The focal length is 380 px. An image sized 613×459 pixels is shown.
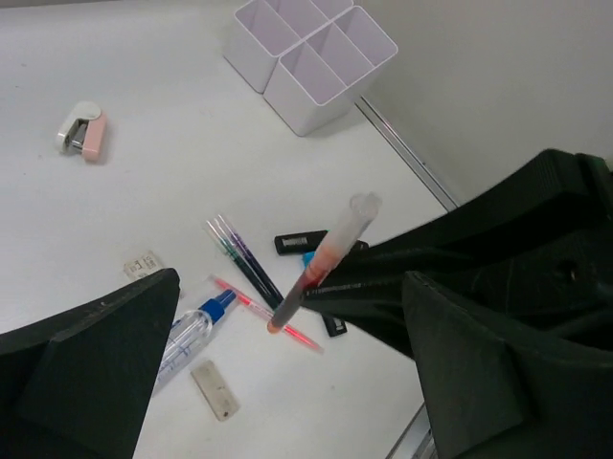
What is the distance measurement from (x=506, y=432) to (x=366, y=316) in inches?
3.86

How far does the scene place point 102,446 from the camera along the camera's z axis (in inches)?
3.67

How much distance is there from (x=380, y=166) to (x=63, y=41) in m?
0.48

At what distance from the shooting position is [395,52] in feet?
1.78

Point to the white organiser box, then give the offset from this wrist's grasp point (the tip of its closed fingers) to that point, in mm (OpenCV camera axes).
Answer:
(311, 67), offset (19, -263, 397)

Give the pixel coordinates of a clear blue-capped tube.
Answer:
(192, 330)

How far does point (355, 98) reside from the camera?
59.9 centimetres

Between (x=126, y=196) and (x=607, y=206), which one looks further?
(x=126, y=196)

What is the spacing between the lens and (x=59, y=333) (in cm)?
8.2

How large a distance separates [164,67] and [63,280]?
0.33m

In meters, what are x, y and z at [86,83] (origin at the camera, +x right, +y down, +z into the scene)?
(-0.268, -0.188, 0.459)

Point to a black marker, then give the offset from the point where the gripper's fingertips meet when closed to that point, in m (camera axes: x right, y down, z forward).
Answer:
(305, 241), offset (0.009, -0.009, 0.319)

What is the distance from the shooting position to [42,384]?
0.234ft

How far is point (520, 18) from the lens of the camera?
54.8cm

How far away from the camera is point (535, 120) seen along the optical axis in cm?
59.6

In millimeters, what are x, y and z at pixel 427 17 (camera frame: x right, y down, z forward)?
(213, -371, 631)

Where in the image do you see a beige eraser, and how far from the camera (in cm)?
[215,390], 35.2 cm

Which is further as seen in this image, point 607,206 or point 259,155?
point 259,155

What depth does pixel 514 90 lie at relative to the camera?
23.48 inches

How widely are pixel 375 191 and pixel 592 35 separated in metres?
0.36

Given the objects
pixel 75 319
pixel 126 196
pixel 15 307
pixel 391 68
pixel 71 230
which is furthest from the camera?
pixel 391 68
